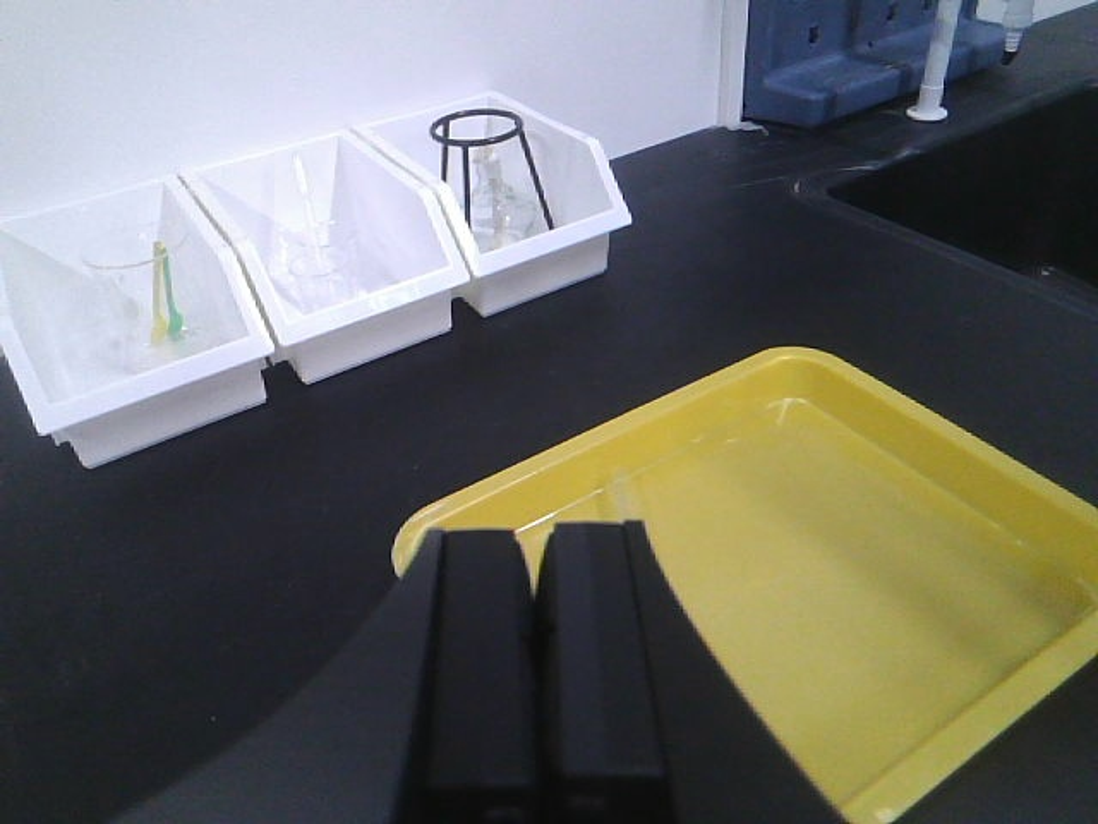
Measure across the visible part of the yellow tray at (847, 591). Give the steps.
Actual span ≈ 26.7 cm
Opposite edges: (572, 439), (1039, 698)
Apparent span = √((1039 - 572)² + (698 - 439)²) = 534 px
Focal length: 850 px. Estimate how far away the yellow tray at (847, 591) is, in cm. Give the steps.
Distance = focal length · actual span / apparent span = 850 · 26.7 / 534 = 42.5 cm
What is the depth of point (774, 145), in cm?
96.4
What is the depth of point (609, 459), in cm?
53.0
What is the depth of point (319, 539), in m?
0.521
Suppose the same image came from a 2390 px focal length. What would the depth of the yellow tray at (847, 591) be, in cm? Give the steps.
Distance = focal length · actual span / apparent span = 2390 · 26.7 / 534 = 119.5 cm
